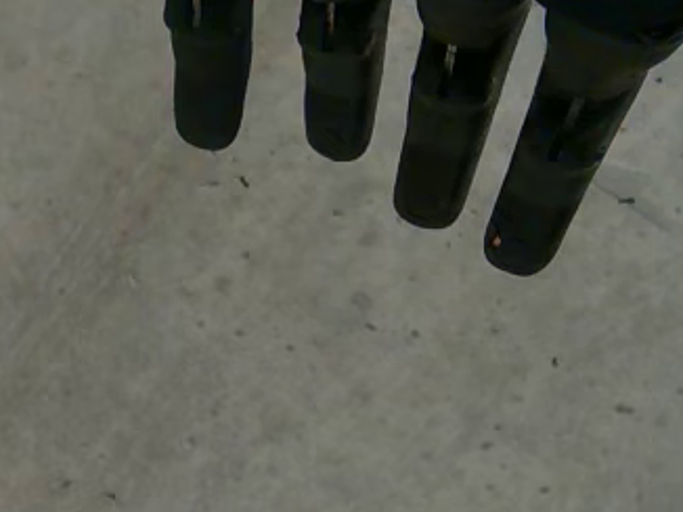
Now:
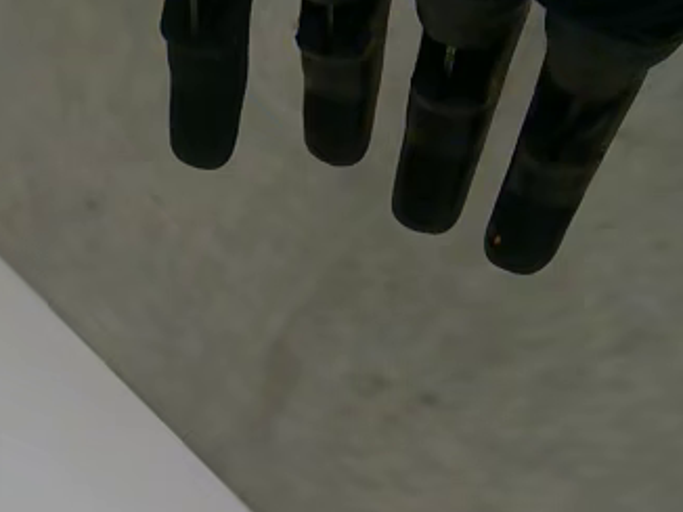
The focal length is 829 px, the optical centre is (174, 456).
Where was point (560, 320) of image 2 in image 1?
[215, 416]
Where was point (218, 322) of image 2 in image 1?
out of view
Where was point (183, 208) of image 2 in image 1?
out of view
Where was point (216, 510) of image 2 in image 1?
out of view
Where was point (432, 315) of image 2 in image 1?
[106, 418]
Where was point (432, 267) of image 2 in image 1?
[102, 373]
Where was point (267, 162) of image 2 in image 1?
out of view
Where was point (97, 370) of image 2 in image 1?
out of view
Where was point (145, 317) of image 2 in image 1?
out of view
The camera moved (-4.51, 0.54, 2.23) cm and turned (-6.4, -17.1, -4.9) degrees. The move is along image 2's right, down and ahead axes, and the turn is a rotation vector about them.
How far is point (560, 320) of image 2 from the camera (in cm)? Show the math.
Same point in image 1: (215, 416)
Lens distortion: small
Without the rotation = (215, 416) rotated by (6.4, 17.1, 4.9) degrees = (484, 331)
Disparity in x = 484 - 560 = -76 px
Pixels from centre = 484 - 174 = 310 px
Depth = (focal length * move right - pixels from centre * move ahead) / disparity = (829 * (-4.51) - 310 * 2.23) / (-76) = (-3738.79 - 691.3) / (-76) = -4430.09 / (-76) = 58.3 cm
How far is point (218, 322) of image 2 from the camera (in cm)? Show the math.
Same point in image 1: out of view, so can't triangulate
Depth by eye ≈ 70.1 cm
